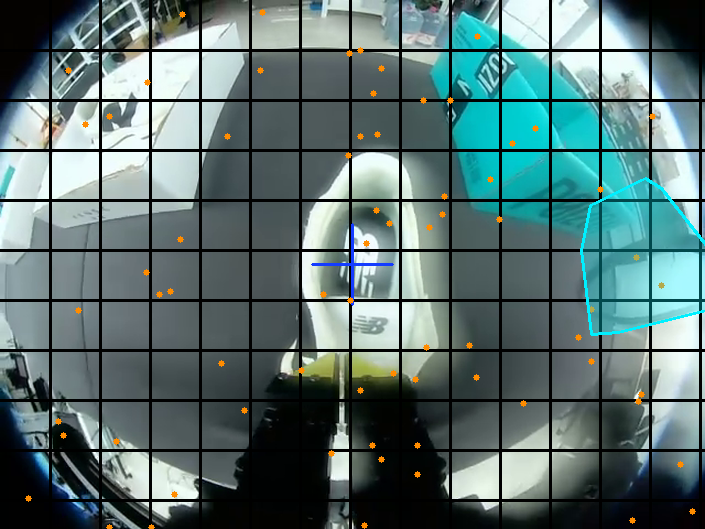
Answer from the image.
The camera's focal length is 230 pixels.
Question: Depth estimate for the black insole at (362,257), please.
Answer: Approximately 7.4 inches.

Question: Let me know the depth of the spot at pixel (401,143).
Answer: Approximately 10.3 inches.

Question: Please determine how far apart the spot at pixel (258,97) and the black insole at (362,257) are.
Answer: Approximately 10.9 inches.

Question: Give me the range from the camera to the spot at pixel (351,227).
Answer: Approximately 7.4 inches.

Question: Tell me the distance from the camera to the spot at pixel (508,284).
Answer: Approximately 10.0 inches.

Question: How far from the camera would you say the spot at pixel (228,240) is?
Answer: Approximately 8.8 inches.

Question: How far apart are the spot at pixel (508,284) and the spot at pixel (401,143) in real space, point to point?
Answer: Approximately 9.1 inches.

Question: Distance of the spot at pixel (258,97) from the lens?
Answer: Approximately 9.8 inches.

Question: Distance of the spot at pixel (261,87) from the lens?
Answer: Approximately 10.0 inches.

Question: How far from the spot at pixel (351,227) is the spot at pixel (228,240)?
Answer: Approximately 5.2 inches.

